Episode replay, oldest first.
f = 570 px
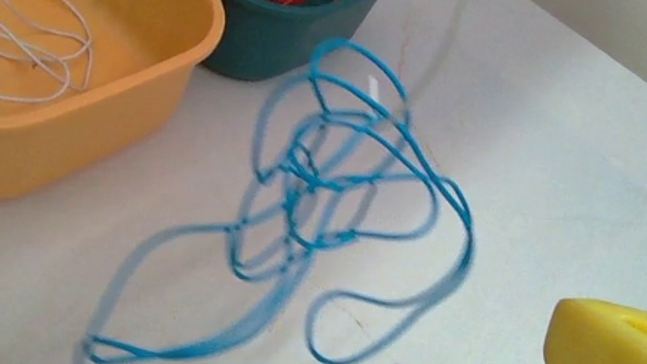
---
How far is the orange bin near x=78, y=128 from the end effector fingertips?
about 15.1 centimeters
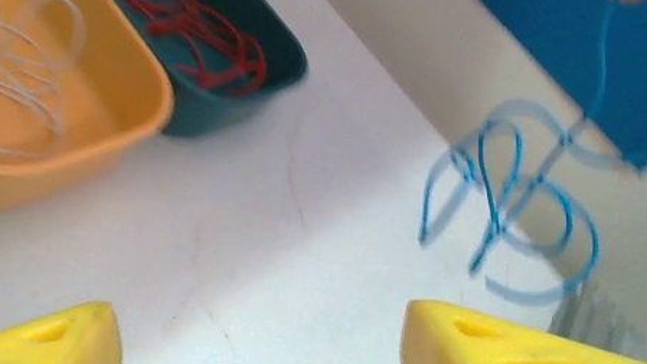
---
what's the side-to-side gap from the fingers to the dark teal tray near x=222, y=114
left by 2.5 centimeters
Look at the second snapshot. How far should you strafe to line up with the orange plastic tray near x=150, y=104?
left by 7.1 centimeters
